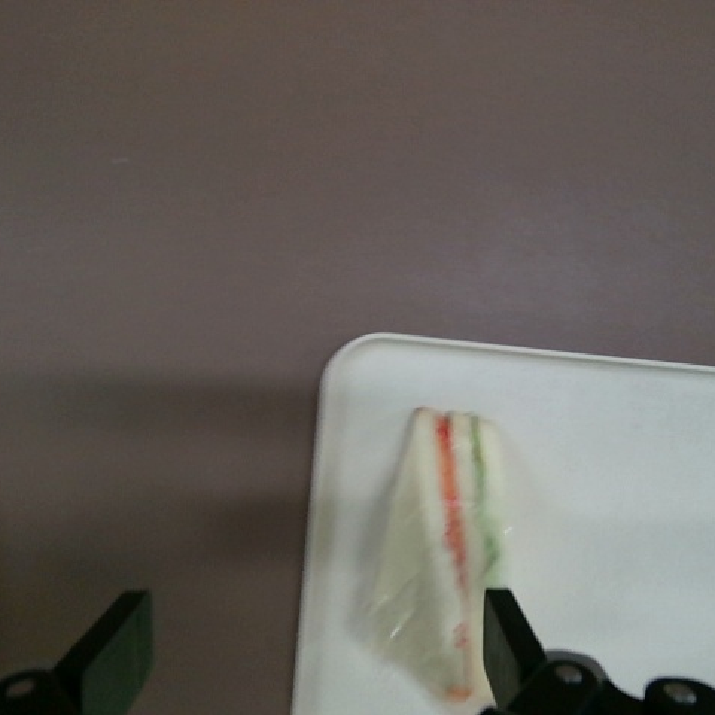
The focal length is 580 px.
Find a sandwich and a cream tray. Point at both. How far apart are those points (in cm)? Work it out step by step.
Sandwich: pixel (447, 554), depth ≈ 32.8 cm
Cream tray: pixel (663, 492), depth ≈ 34.7 cm
Difference across the image ≈ 13.6 cm
Depth difference = 34.7 - 32.8 = 1.9 cm
Distance = sqrt(difference across the image^2 + depth difference^2) = sqrt(13.6^2 + 1.9^2) = 13.7 cm
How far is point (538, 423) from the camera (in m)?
0.344
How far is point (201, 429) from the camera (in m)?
0.347
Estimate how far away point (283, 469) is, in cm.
34.8
